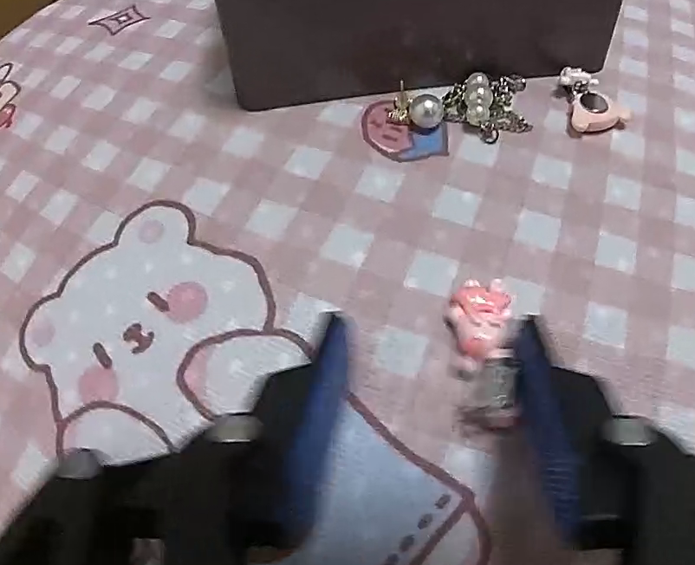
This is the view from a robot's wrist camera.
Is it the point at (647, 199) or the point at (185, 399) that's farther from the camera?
The point at (647, 199).

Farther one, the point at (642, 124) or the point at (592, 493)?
The point at (642, 124).

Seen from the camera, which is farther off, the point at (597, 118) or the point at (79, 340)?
The point at (597, 118).

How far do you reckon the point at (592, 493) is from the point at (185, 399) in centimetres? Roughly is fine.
9 cm.

